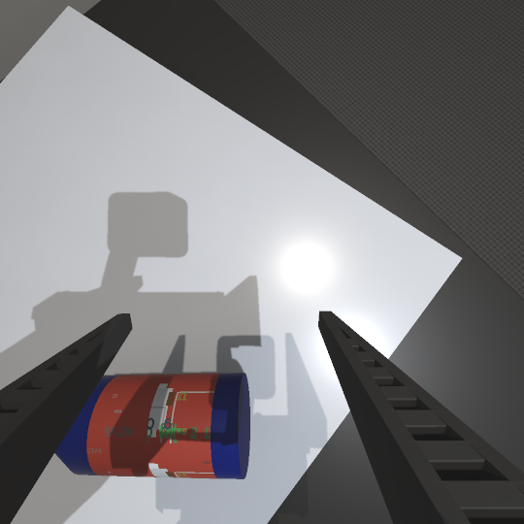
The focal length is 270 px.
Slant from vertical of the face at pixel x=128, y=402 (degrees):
49 degrees
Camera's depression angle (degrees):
80 degrees
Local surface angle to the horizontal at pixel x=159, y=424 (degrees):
17 degrees
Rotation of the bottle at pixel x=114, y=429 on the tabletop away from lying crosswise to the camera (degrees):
3 degrees
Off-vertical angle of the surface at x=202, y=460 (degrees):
71 degrees
